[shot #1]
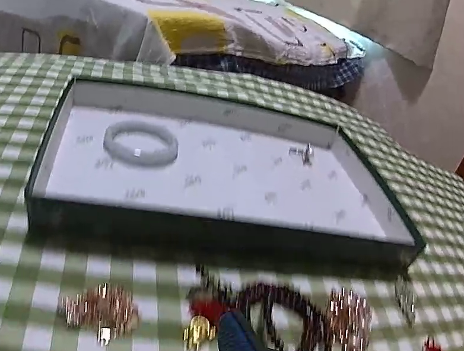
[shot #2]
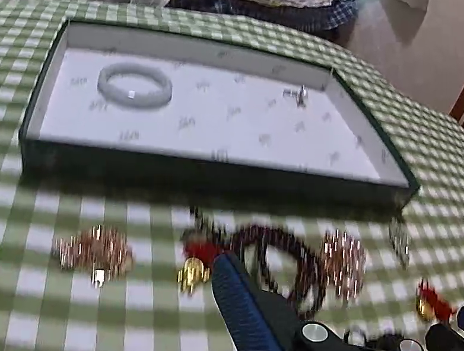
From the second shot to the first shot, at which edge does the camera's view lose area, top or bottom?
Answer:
bottom
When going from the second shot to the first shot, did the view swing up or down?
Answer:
up
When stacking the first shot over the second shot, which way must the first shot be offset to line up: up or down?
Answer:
up
